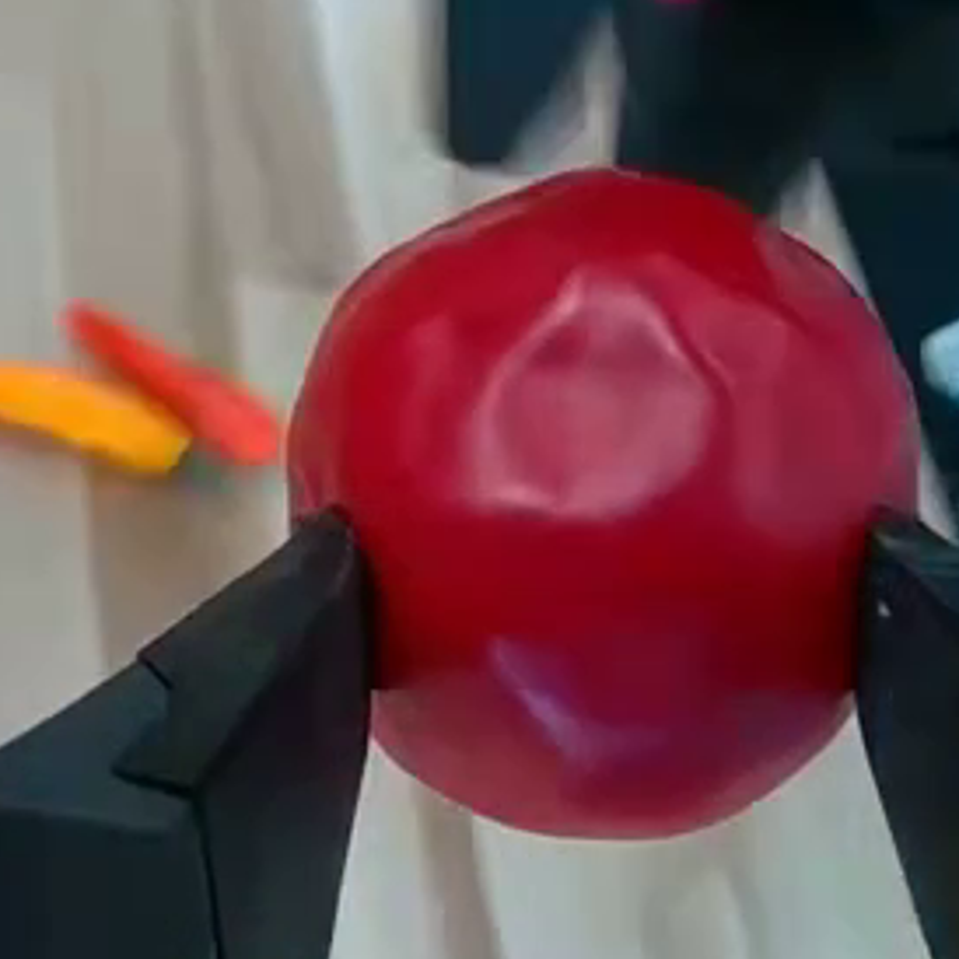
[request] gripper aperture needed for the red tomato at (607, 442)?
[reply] 53 mm.
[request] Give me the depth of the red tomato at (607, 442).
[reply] 94 mm.
